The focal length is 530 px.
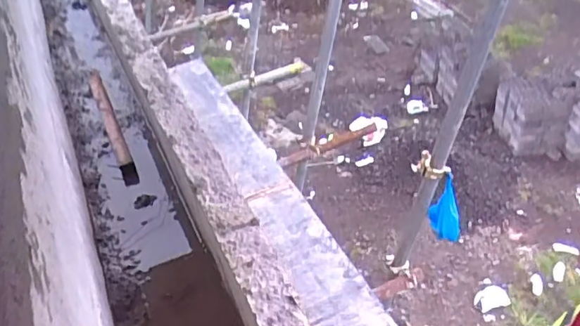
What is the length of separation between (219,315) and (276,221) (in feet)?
2.463

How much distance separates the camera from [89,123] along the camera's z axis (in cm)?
169.2

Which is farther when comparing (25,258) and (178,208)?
(178,208)

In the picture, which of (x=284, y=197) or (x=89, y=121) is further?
(x=284, y=197)

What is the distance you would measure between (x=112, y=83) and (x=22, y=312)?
4.624 feet

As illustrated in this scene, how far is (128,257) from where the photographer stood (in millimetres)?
1359

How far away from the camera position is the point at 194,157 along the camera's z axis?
1189 millimetres

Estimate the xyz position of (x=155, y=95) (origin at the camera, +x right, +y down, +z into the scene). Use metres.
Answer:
(-0.340, -0.172, 1.347)

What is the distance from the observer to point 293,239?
6.093 ft

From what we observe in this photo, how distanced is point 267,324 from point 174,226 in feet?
2.001

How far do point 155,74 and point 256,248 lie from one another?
0.617 meters

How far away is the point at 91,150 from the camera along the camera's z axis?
5.299 ft

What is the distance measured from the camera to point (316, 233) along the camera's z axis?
1.871 metres

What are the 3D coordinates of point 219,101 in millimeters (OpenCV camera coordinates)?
(-310, -270, 2333)

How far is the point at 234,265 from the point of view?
3.218ft

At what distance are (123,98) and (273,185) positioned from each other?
2.192 ft

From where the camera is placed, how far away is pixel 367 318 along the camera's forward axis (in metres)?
1.629

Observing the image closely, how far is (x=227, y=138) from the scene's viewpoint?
86.85 inches

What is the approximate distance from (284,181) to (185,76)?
70.5cm

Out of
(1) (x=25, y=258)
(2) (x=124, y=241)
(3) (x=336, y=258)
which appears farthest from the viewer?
(3) (x=336, y=258)

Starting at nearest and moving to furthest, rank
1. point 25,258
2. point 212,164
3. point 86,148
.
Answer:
point 25,258 → point 212,164 → point 86,148

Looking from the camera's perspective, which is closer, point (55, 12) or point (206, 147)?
point (206, 147)

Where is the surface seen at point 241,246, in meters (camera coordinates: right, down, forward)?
(-0.093, 0.160, 1.012)
